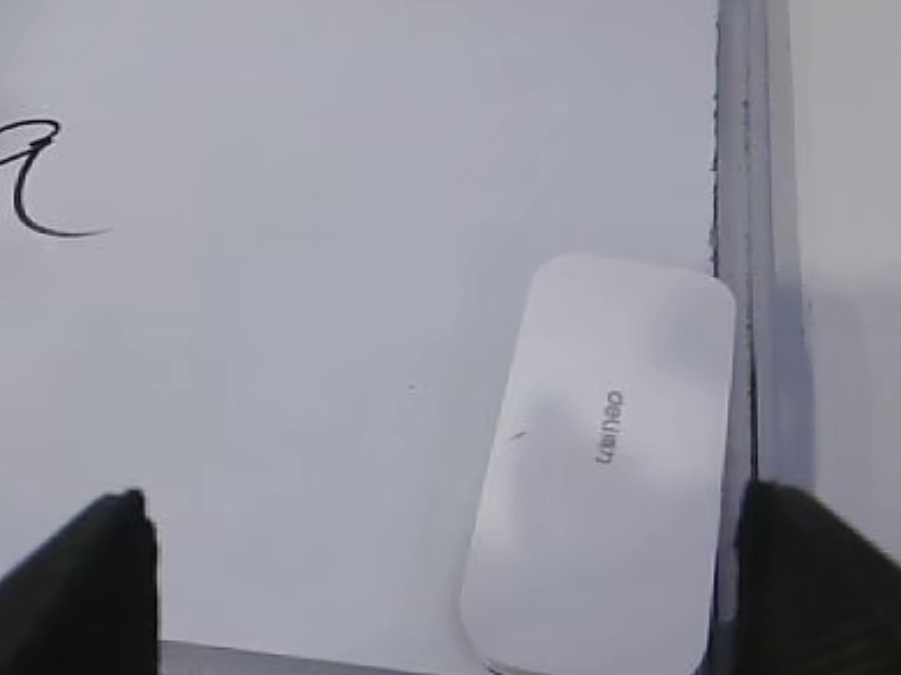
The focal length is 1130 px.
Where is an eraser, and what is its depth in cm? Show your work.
Position in the image: (606, 475)
Edge pixels: (491, 455), (725, 498)
Apparent size = sqrt((725 - 491)^2 + (498 - 455)^2) = 238 px
Actual size: about 6.3 cm
Distance = focal length * actual size / apparent size = 1130 * 6.3 / 238 = 29.9 cm
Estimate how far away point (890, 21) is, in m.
0.451
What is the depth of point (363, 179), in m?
0.412
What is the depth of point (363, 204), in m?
0.405
